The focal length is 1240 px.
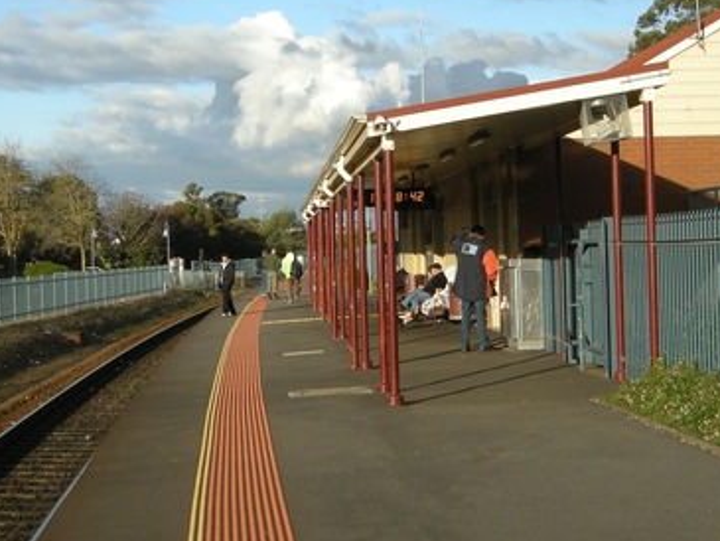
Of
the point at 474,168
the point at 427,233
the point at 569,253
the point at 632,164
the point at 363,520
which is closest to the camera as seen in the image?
the point at 363,520

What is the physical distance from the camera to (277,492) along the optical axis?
938 cm

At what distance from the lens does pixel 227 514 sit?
876 centimetres

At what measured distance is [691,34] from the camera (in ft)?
79.0

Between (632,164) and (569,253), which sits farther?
(632,164)

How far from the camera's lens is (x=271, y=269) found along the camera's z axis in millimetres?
73929

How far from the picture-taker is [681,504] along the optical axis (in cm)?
815

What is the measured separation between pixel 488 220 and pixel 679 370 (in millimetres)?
14372

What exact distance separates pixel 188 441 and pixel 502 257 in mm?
13032

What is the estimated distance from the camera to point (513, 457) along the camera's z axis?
10.2 m

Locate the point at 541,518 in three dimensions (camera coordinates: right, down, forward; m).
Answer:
(1.18, 1.60, 7.99)

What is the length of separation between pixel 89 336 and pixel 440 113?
2103cm

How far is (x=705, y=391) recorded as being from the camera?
36.5 feet

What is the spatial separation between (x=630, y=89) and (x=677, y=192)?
382 inches

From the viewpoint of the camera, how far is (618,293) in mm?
14829

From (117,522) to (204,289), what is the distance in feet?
184

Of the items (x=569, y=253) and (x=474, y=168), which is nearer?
(x=569, y=253)

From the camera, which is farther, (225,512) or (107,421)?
(107,421)

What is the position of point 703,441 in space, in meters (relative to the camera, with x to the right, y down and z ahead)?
(2.87, 1.43, 10.22)

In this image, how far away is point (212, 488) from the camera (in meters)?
9.76

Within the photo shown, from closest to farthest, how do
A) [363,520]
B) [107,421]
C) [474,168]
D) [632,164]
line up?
[363,520] < [107,421] < [632,164] < [474,168]

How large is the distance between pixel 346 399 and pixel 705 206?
1195 centimetres

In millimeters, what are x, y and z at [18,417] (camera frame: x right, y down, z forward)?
(-4317, 1862, 16003)
